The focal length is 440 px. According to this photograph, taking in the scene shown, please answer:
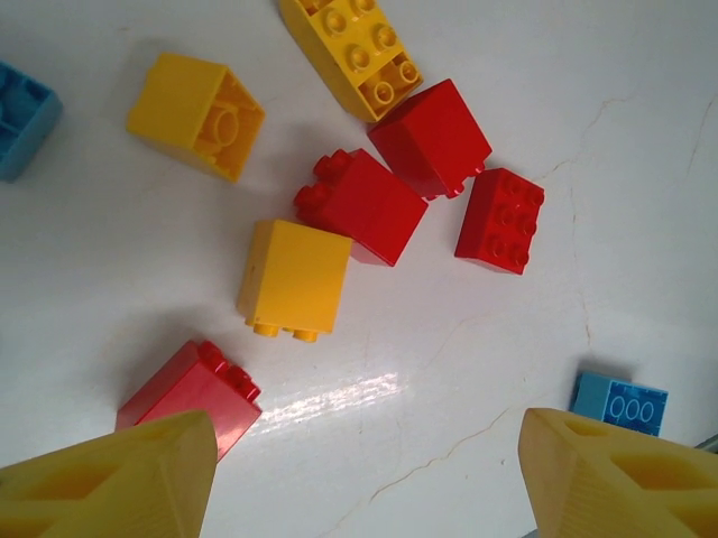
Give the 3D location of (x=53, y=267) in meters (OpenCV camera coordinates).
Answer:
(-0.109, 0.000, 0.155)

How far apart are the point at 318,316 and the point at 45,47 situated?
13.3 cm

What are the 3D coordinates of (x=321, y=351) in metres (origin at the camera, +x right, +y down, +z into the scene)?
(-0.018, 0.038, 0.203)

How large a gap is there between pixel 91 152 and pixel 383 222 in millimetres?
110

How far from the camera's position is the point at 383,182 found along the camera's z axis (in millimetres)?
176

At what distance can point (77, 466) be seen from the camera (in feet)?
0.23

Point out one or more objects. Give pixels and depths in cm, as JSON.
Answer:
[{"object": "light blue lego", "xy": [20, 132], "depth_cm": 13.3}, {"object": "red lego", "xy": [191, 387], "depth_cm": 14.9}, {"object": "yellow lego", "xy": [353, 50], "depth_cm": 17.5}]

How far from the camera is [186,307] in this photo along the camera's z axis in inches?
6.92

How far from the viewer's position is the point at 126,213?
164 mm

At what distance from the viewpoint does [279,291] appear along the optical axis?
160 mm

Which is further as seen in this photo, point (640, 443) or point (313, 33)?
point (313, 33)

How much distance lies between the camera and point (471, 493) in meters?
0.25

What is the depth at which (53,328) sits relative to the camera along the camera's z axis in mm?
156

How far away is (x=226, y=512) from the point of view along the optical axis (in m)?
0.19

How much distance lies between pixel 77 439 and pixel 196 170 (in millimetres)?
111

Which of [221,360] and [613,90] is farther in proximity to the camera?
[613,90]

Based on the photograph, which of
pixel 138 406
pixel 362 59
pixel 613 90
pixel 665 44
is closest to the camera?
pixel 138 406

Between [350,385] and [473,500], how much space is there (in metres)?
0.11
